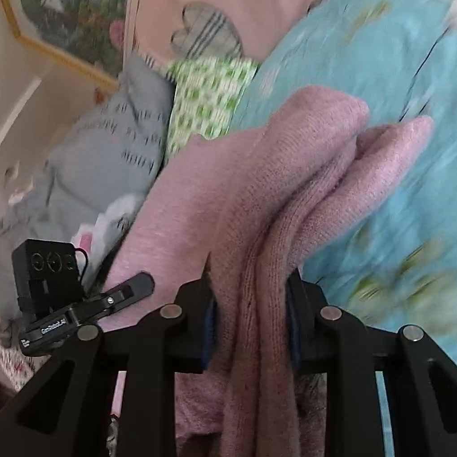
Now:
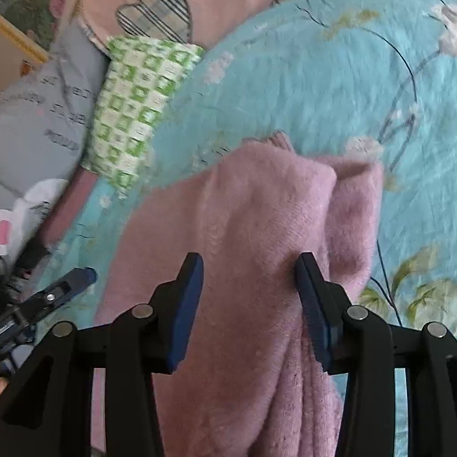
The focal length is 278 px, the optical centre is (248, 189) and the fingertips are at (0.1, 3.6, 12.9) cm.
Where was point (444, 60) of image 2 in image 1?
[453, 39]
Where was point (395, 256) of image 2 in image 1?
[398, 250]
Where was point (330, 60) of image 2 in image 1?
[354, 59]
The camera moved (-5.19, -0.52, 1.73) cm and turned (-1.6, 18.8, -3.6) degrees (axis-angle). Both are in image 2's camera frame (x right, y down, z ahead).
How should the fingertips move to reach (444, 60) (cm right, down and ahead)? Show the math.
Match in image 1: (453, 39)
Lens distortion: significant, but it mostly cancels in the depth
With the camera's turn undone = (453, 39) rotated by (1.6, -18.8, 3.6) degrees = (345, 63)
Shift in x = 345 - 444 = -99 px
Pixels from centre = 345 - 248 = 97 px
Depth = (focal length * move right - pixels from centre * move ahead) / shift = (278 * (-5.19) - 97 * 1.73) / (-99) = (-1442.82 - 167.81) / (-99) = -1610.63 / (-99) = 16.3 cm
Right of the camera ≈ 15.7 cm
Down from the camera ≈ -10.3 cm
Offset = (right, down, depth) - fingertips = (15.7, -10.3, 16.3) - (0.1, 3.6, 12.9) = (15.6, -13.9, 3.4) cm
Between the fingers? no
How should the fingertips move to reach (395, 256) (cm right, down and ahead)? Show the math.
Match in image 1: (398, 250)
Lens distortion: significant, but it mostly cancels in the depth
With the camera's turn undone = (398, 250) rotated by (1.6, -18.8, 3.6) degrees = (291, 241)
Shift in x = 291 - 395 = -104 px
Pixels from centre = 291 - 248 = 43 px
Depth = (focal length * move right - pixels from centre * move ahead) / shift = (278 * (-5.19) - 43 * 1.73) / (-104) = (-1442.82 - 74.39) / (-104) = -1517.21 / (-104) = 14.6 cm
Right of the camera ≈ 8.8 cm
Down from the camera ≈ 4.0 cm
Offset = (right, down, depth) - fingertips = (8.8, 4.0, 14.6) - (0.1, 3.6, 12.9) = (8.7, 0.4, 1.7) cm
Between the fingers? no
